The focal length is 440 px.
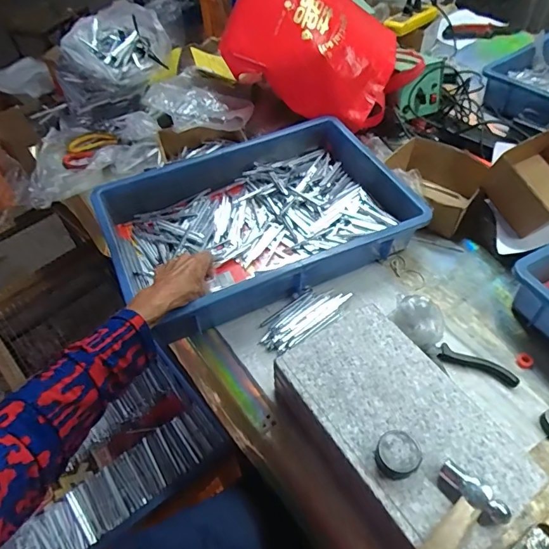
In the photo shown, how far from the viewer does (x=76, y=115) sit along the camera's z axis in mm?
1106

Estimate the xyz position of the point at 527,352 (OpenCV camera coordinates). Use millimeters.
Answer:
(326, 101, 569)

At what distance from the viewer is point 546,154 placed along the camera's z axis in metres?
0.68

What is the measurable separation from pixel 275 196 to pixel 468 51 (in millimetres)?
796

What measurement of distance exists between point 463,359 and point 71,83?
1045 mm

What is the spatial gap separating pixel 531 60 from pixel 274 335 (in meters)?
0.90

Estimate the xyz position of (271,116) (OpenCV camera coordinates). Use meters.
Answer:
(-0.006, -0.321, 0.896)

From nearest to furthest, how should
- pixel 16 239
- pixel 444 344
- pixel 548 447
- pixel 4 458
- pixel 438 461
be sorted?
1. pixel 4 458
2. pixel 438 461
3. pixel 548 447
4. pixel 444 344
5. pixel 16 239

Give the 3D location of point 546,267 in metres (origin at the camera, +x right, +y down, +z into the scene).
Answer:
(0.367, -0.009, 0.597)

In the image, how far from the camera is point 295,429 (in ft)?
1.64

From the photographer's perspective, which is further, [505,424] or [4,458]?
[505,424]

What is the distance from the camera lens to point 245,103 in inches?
33.61

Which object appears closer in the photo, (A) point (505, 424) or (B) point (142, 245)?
(A) point (505, 424)

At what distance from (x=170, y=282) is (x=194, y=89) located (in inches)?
19.75

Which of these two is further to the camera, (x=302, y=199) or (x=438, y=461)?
(x=302, y=199)

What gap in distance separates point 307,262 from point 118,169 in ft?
1.72

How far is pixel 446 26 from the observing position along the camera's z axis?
1223mm

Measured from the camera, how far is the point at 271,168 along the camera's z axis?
0.78m

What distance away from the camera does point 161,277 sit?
0.54 meters

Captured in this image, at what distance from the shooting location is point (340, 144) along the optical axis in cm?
79.9

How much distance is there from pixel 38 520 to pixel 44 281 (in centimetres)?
54.2

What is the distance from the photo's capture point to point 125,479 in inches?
28.11

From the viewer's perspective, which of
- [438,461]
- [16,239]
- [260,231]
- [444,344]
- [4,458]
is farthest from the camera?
[16,239]
